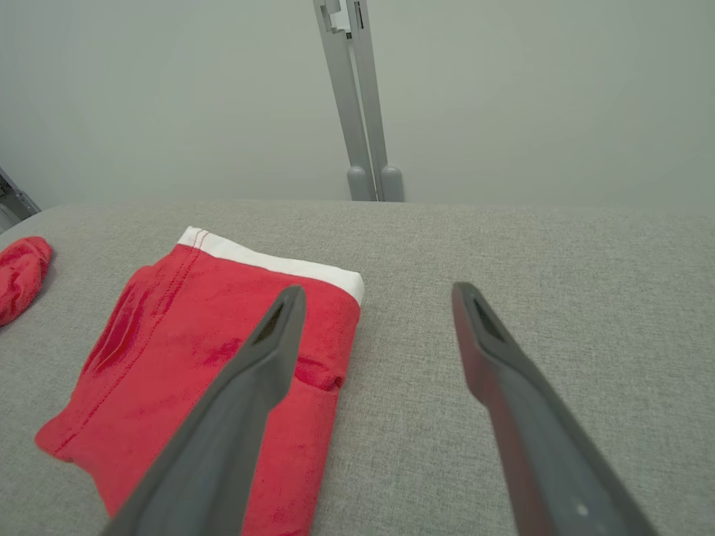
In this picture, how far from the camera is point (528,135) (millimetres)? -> 590 millimetres
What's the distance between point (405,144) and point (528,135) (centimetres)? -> 20.5 centimetres
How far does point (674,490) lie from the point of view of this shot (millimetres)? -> 164 millimetres
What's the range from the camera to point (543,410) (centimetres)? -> 6.8 centimetres
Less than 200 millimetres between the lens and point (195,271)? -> no
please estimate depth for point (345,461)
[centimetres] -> 20.1 centimetres
